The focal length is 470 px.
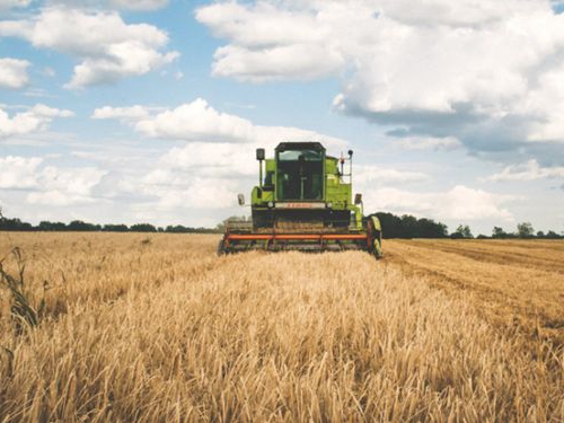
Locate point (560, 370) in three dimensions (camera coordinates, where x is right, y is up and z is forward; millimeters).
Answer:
(1860, -1066, 3053)

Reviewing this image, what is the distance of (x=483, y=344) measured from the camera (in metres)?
3.37

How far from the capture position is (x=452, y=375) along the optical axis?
258 centimetres

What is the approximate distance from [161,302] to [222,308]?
554 millimetres

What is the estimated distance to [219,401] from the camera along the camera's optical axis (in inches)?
85.0

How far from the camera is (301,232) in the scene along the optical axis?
46.7 ft

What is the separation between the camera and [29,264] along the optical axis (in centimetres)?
1085

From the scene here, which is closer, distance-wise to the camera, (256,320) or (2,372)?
(2,372)

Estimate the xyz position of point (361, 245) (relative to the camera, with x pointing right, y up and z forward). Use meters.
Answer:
(2.51, -1.07, 14.77)

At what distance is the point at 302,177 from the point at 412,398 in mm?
14626

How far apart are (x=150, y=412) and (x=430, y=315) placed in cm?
278

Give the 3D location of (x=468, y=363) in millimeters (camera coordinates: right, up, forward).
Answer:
(1121, -915, 2773)

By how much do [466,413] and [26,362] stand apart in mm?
2073

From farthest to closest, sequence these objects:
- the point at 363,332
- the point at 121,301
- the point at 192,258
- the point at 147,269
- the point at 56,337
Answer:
the point at 192,258 → the point at 147,269 → the point at 121,301 → the point at 363,332 → the point at 56,337

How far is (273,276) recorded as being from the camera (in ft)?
23.2

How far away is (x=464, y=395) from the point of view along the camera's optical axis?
7.29ft

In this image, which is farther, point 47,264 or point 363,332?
point 47,264

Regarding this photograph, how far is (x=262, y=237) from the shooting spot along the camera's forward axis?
1413cm

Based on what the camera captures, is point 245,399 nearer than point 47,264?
Yes

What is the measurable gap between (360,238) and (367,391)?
40.4 feet

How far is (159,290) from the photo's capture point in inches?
221

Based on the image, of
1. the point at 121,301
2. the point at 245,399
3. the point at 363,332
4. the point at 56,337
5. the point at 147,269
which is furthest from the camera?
the point at 147,269

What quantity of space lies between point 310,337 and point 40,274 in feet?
20.6
